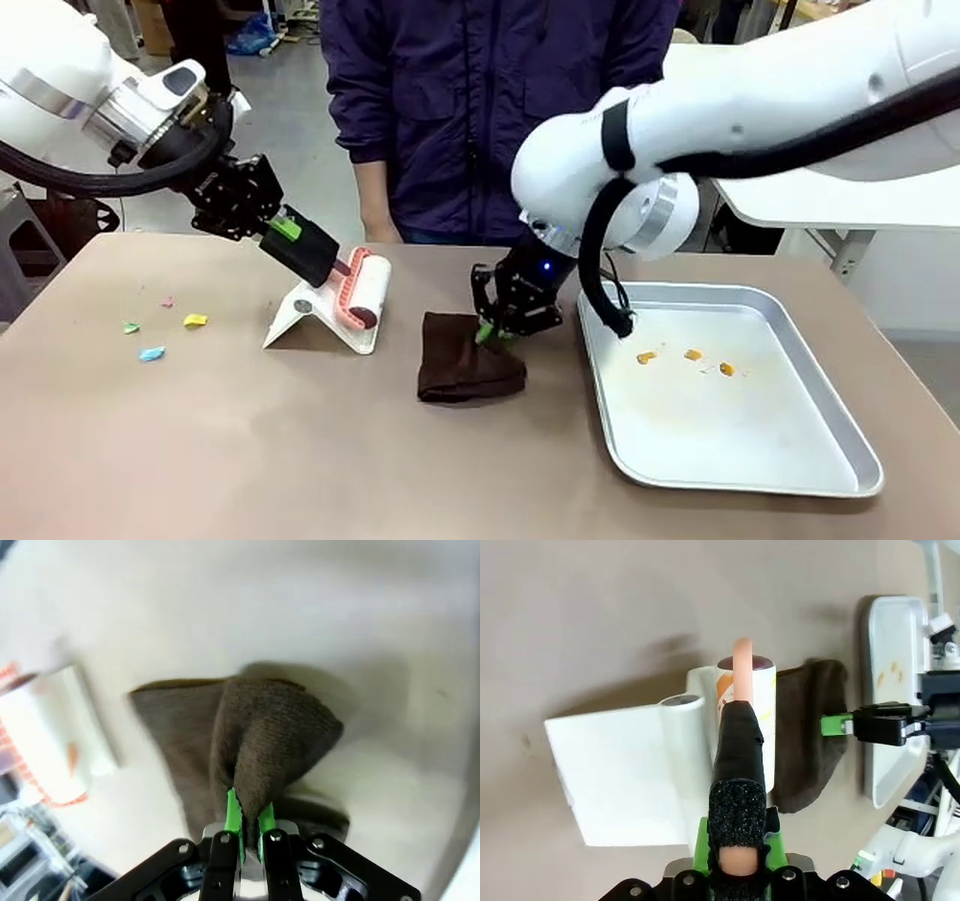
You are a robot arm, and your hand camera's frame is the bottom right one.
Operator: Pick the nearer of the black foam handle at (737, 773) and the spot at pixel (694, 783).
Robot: The black foam handle at (737, 773).
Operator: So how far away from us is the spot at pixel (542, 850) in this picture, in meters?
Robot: 0.222 m.
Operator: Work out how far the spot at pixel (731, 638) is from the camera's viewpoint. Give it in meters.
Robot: 0.314 m.
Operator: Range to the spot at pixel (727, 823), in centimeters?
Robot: 10.6 cm.
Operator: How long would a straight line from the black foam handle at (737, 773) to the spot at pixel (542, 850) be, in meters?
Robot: 0.194 m.
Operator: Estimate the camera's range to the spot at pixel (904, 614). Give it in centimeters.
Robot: 60.5 cm.
